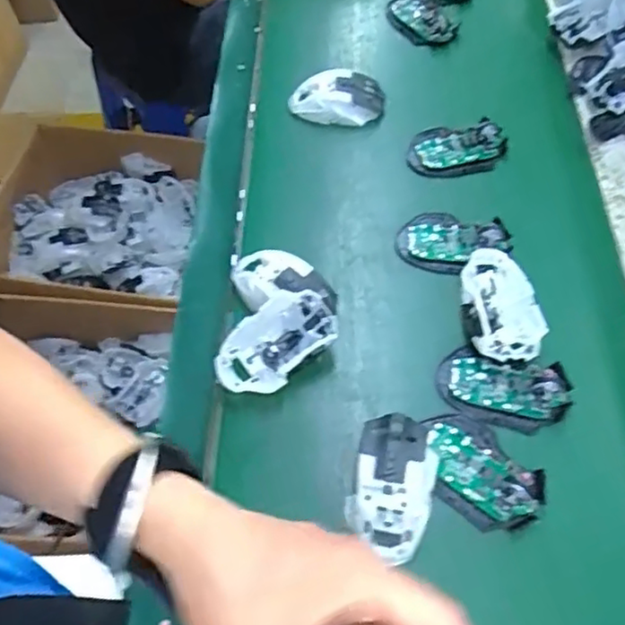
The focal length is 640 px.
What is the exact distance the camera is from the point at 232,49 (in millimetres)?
835

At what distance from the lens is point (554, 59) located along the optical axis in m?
0.815

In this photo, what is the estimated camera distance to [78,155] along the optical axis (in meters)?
1.284

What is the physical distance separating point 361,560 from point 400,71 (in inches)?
28.13

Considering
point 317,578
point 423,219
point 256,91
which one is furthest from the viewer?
point 256,91

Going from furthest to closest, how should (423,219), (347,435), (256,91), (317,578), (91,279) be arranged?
(91,279) > (256,91) > (423,219) > (347,435) > (317,578)

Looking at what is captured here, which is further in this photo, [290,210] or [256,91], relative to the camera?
[256,91]

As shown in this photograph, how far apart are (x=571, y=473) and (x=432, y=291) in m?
0.206

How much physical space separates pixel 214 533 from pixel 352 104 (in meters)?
0.600

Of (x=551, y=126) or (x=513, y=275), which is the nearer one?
(x=513, y=275)

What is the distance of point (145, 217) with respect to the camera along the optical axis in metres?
1.240

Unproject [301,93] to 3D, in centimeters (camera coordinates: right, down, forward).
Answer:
(-1.3, -27.1, 77.7)

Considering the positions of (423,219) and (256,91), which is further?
(256,91)

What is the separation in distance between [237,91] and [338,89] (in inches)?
5.57

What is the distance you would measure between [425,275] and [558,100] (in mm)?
310

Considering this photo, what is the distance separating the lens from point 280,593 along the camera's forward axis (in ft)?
0.835

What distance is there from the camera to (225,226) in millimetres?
701

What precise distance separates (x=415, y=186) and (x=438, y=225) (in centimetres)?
6.6

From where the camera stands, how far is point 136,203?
1216mm

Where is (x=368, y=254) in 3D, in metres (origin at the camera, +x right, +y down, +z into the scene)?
(0.058, -0.062, 0.673)

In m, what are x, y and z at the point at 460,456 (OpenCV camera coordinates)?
(0.126, 0.122, 0.560)

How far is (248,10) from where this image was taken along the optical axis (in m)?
0.881

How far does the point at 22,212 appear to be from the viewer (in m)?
1.234
